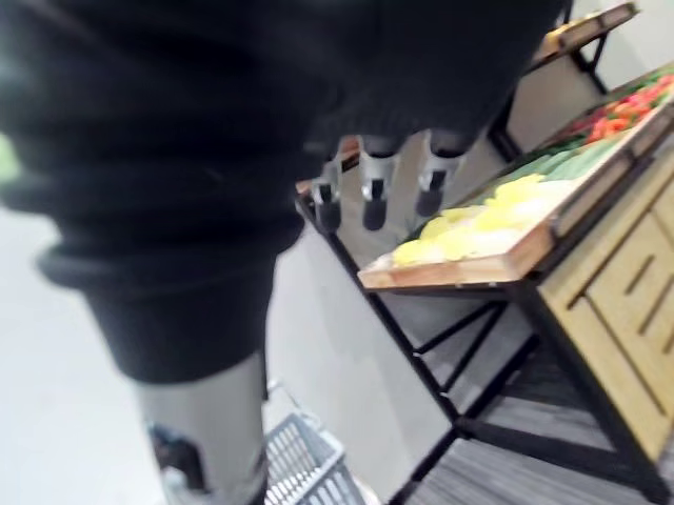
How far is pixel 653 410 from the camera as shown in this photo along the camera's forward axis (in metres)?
0.58

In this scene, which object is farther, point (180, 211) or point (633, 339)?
point (633, 339)

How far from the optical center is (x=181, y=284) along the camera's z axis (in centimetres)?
6.1

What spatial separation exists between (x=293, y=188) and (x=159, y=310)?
0.121 ft

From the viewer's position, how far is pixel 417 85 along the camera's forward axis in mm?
65

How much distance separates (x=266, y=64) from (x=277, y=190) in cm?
2.2

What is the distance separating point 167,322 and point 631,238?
82.9 cm

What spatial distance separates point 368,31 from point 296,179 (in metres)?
0.03

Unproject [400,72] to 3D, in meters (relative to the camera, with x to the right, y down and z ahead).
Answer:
(0.014, -0.037, 0.061)

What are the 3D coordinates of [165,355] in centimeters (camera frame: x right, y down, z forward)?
(-3.5, 1.9, 6.8)

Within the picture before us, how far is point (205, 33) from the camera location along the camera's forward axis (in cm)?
4.5

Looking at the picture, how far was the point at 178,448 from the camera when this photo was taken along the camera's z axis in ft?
0.27

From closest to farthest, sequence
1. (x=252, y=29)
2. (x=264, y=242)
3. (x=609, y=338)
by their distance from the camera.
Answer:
(x=252, y=29), (x=264, y=242), (x=609, y=338)

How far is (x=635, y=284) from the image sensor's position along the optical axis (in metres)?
0.60

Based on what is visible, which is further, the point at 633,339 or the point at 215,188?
the point at 633,339

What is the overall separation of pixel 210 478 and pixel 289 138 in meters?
0.09

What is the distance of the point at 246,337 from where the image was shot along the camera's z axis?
82mm

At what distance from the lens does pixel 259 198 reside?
0.206 feet

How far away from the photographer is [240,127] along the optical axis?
56mm

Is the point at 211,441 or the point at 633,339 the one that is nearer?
the point at 211,441

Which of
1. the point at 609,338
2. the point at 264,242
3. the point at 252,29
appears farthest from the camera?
the point at 609,338

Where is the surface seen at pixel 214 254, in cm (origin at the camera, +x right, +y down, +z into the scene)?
(-2.2, -0.2, 6.2)

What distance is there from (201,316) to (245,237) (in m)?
0.02
